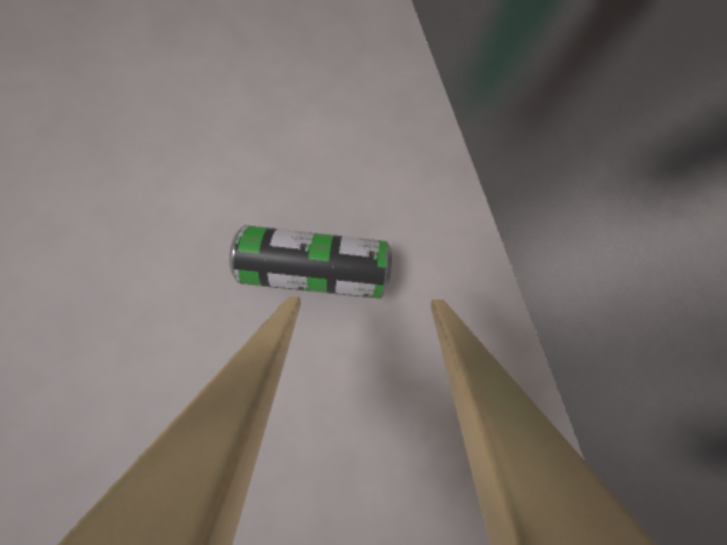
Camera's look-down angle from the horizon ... 76°
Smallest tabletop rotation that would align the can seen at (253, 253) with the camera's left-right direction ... 6°
